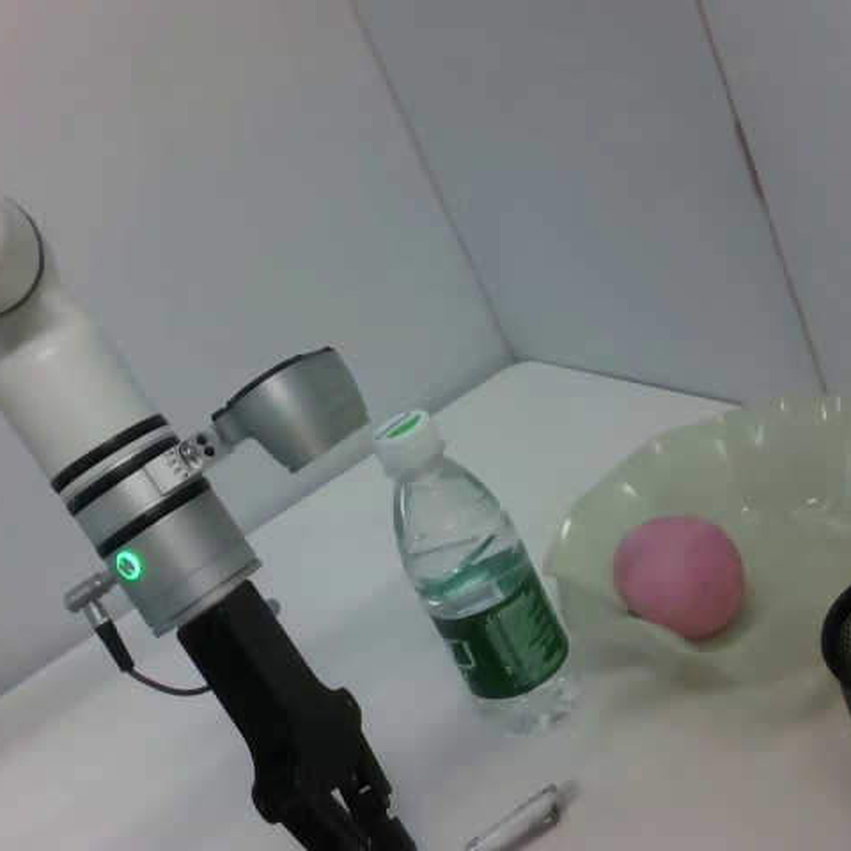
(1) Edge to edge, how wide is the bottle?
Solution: Maybe 58 mm.
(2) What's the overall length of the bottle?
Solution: Roughly 180 mm at its longest.
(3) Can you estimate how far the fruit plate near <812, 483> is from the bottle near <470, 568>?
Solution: It comes to 218 mm.
